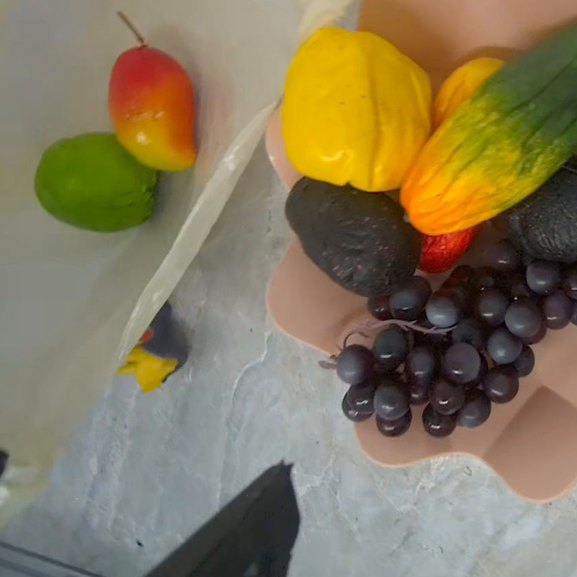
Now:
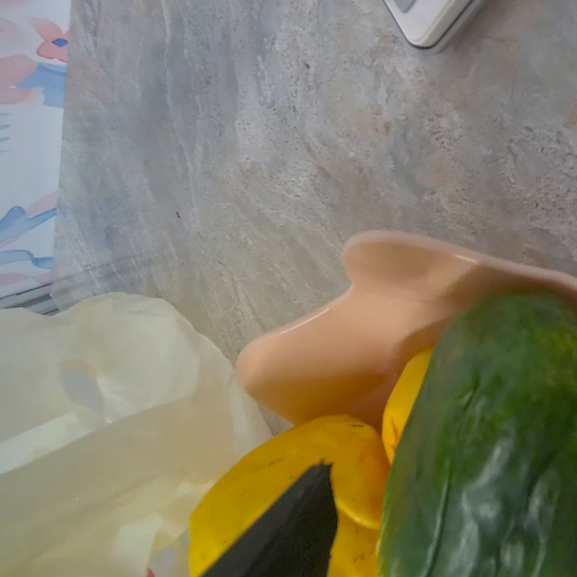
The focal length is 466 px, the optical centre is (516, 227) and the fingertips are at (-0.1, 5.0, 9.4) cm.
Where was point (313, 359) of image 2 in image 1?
[429, 9]
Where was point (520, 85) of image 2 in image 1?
out of view
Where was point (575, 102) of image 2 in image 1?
out of view
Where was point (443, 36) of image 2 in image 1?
out of view
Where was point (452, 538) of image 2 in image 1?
[548, 92]
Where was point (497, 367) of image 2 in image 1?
out of view
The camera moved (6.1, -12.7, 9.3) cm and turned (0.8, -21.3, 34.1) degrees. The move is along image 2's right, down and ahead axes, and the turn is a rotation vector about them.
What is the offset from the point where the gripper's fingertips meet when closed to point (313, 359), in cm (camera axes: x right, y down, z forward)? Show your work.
Same point in image 1: (429, 9)
Lens distortion: small, but non-square pixels can throw off triangulation
Depth by eye: about 16.4 cm
Right of the camera: about -7.1 cm
Down from the camera: about 4.3 cm
Offset = (right, down, depth) - fingertips = (-7.1, 4.3, 16.4) - (-0.1, 5.0, 9.4) = (-7.0, -0.7, 7.0) cm
If I closed now, would that point be between the fingertips? no
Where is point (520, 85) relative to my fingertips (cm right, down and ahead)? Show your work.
Same point in image 1: out of view, so can't triangulate
Depth by eye: about 15.2 cm
Right of the camera: about 0.1 cm
Down from the camera: about -4.3 cm
Offset = (right, down, depth) - fingertips = (0.1, -4.3, 15.2) - (-0.1, 5.0, 9.4) = (0.2, -9.3, 5.8) cm
If I closed now, would that point be between the fingertips? no
